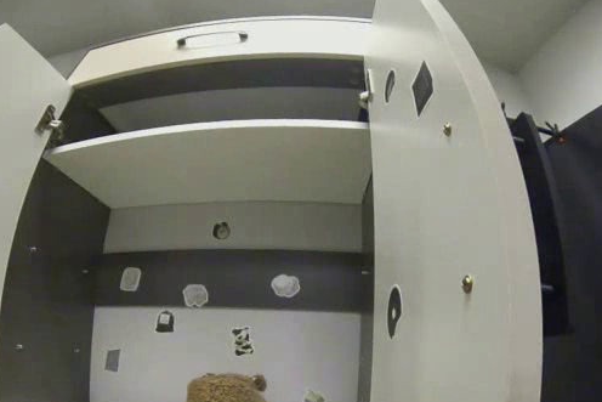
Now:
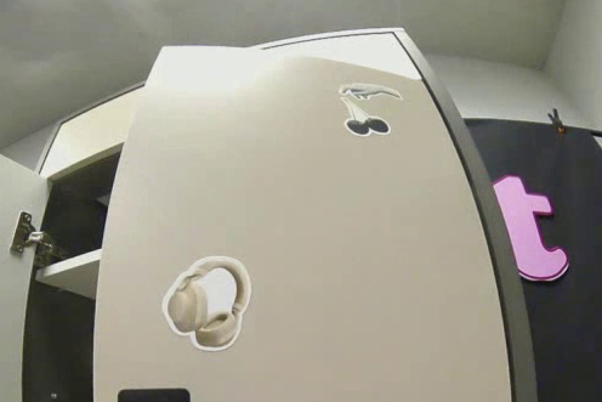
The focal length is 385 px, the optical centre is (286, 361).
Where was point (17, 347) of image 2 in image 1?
[19, 202]
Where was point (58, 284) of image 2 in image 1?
[59, 163]
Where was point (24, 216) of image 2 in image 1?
[50, 108]
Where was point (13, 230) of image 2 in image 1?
[41, 115]
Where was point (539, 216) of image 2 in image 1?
hidden
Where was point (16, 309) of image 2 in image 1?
[27, 171]
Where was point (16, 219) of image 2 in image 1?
[44, 108]
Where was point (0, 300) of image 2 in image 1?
[18, 162]
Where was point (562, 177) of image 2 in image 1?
hidden
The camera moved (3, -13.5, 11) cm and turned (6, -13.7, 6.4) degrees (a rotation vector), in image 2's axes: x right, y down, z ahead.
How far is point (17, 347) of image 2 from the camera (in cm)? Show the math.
In image 1: (19, 202)
Lens distortion: too large to triangulate
Depth ≈ 34.6 cm
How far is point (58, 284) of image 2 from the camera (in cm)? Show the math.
In image 1: (59, 163)
Lens distortion: too large to triangulate
Depth ≈ 40.1 cm
